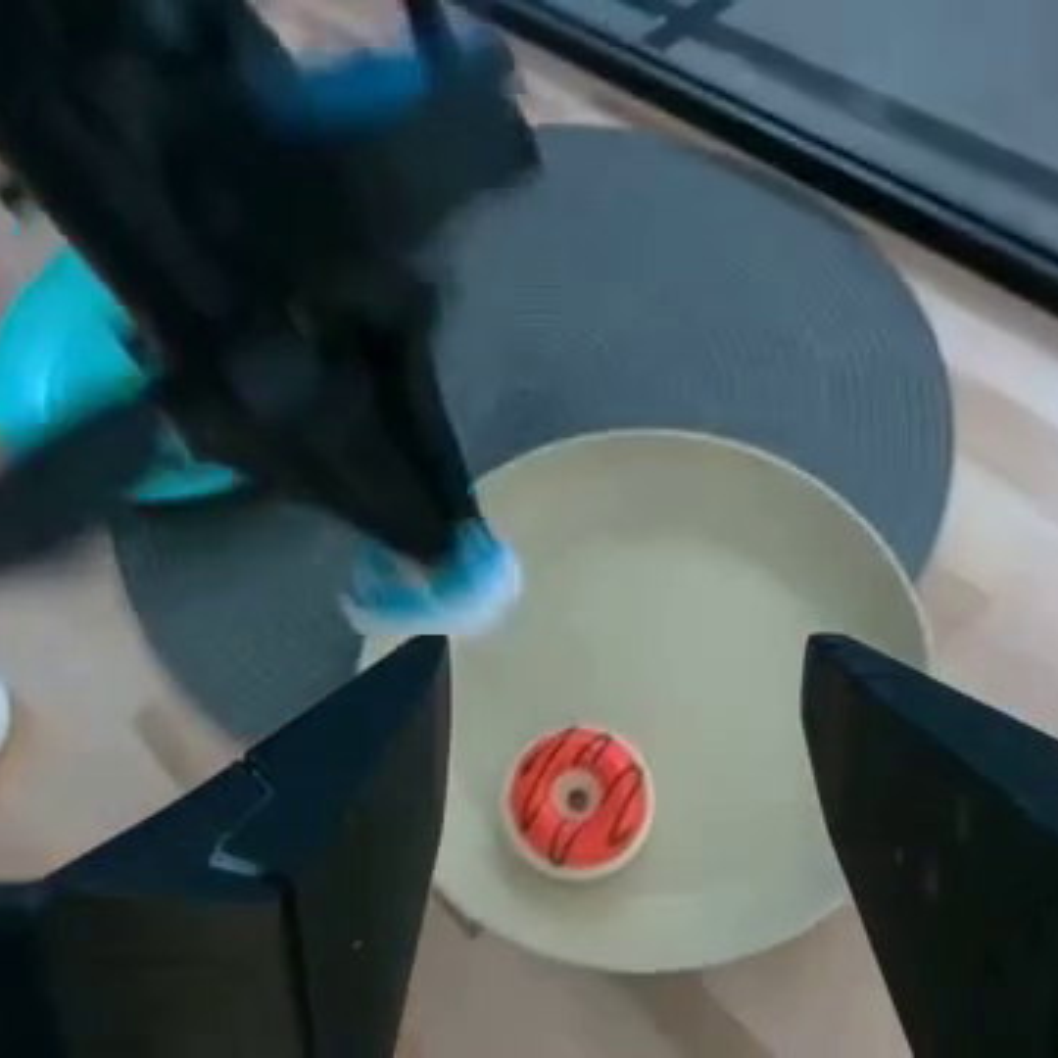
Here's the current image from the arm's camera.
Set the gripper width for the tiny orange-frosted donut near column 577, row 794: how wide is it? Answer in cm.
It measures about 4.8 cm.
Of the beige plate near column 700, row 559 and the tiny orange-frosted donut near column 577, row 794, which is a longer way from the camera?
The beige plate sits farther back.
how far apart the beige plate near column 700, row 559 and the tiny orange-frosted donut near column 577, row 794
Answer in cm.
10.7 cm or so.
